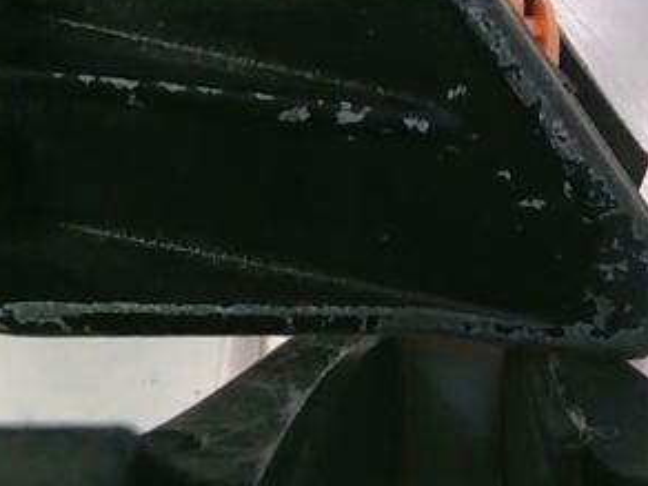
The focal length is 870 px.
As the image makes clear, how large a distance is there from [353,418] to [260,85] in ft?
0.106

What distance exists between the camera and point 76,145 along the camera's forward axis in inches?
3.46

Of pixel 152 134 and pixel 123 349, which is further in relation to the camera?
pixel 123 349

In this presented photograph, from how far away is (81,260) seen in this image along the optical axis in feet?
0.295

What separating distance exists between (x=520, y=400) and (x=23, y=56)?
56 mm

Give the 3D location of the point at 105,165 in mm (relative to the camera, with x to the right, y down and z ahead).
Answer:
(-21, -8, 89)

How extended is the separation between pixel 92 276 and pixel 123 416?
0.230 meters

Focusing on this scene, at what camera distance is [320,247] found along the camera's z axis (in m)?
0.091

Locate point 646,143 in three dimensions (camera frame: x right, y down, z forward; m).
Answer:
(0.095, -0.029, 0.246)

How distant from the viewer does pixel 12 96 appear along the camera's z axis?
8.5 centimetres

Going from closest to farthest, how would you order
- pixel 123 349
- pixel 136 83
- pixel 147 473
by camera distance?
pixel 147 473 → pixel 136 83 → pixel 123 349

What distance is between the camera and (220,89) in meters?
0.083

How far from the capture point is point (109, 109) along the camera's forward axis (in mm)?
86

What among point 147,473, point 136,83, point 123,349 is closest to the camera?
point 147,473

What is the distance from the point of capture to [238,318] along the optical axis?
0.296 ft

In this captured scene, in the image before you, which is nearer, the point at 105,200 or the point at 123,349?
the point at 105,200

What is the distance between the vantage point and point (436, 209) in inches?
3.51

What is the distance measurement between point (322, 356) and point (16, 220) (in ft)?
0.114

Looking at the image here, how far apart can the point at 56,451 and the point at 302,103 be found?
53mm

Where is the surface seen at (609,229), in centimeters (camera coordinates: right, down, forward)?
(3.0, -0.1, 8.9)

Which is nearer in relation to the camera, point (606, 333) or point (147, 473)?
point (147, 473)

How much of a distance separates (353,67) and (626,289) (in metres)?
0.039

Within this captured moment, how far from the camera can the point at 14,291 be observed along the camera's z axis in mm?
87
